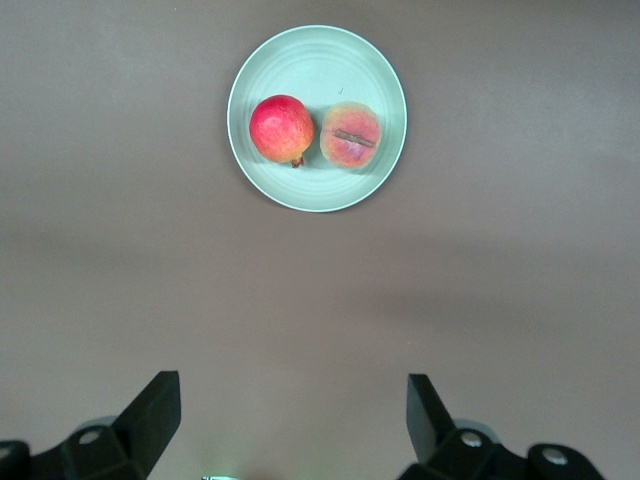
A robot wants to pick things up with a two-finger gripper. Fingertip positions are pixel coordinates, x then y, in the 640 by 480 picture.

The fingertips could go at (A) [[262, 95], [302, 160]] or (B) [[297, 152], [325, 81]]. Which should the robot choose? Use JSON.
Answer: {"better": "A", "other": "finger_hits_object"}

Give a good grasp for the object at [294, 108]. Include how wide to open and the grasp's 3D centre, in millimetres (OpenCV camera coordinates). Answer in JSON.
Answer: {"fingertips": [[268, 164], [295, 93]], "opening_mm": 90, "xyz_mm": [-50, -137, 472]}

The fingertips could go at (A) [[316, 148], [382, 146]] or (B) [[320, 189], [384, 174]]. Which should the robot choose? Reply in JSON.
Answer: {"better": "A", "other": "misses"}

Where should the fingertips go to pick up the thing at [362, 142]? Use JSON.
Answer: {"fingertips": [[340, 99], [358, 171]]}

